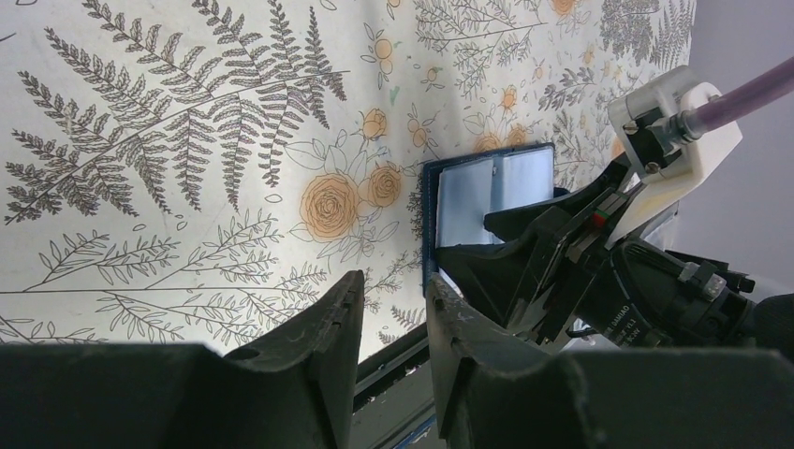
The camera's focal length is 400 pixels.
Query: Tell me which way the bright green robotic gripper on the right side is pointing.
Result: The gripper on the right is black rather than bright green, and it points toward the left.
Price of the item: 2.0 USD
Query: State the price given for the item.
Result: 2.0 USD
Query: Please report the distance between the fingertips and the card holder at 477,192. In mm, please. Reply in plain English.
Result: 171 mm from the fingertips.
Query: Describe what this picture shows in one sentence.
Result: A black robotic gripper reaches toward a dark blue, wallet-like item with pale panels on a light surface printed with leaves and flowers, while another gripper's dark fingers show at the bottom edge.
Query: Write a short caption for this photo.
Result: Robot gripper over a botanical-print surface
